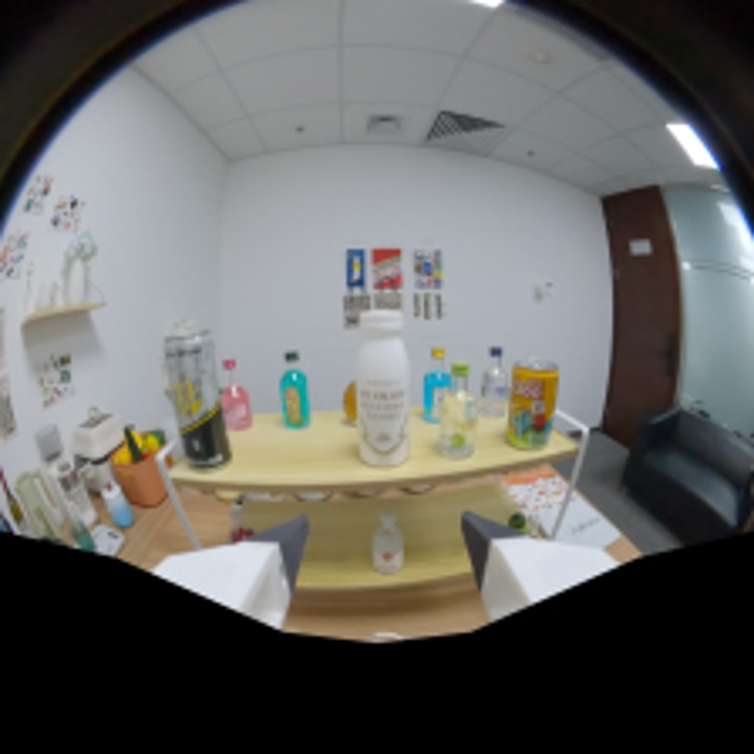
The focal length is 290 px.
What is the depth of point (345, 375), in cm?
213.6
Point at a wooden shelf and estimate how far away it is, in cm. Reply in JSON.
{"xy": [321, 469], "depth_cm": 28.2}
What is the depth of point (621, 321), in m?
2.128
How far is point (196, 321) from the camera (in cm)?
158.4
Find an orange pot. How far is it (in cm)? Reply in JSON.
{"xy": [139, 479], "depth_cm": 55.6}
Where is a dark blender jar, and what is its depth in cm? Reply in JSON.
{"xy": [200, 422], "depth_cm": 25.1}
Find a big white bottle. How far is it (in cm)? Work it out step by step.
Pixel: (382, 398)
Endpoints: (383, 311), (383, 466)
Apparent size = 466 - 311 = 155 px
Actual size ≈ 14.7 cm
Depth = focal length · actual size / apparent size = 290 · 14.7 / 155 = 27.5 cm
